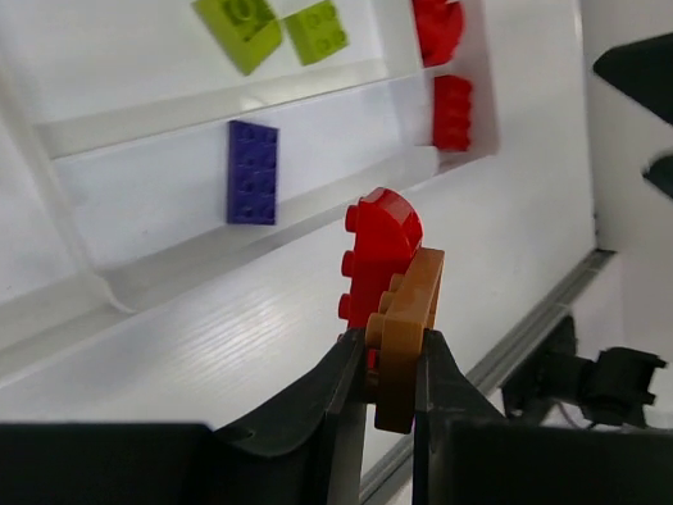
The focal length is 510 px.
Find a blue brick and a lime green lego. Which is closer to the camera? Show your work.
Blue brick: pixel (251, 142), depth ≈ 31.4 cm
Lime green lego: pixel (233, 10), depth ≈ 28.3 cm
Comparison: 28.3 < 31.4
Closer to the camera: lime green lego
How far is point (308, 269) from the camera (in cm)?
37.5
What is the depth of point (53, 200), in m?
0.248
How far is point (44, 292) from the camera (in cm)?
25.1
